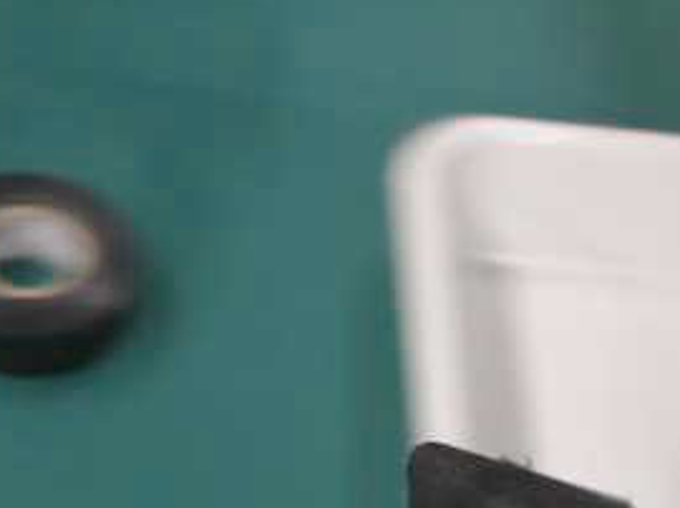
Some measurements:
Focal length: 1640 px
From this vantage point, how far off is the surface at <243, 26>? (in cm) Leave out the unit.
57.9
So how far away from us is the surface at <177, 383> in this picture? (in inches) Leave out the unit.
18.1
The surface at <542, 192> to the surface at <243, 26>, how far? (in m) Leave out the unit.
0.135
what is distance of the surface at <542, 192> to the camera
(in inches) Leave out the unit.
19.8
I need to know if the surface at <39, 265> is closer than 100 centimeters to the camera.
yep
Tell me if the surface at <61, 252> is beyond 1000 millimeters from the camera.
nope
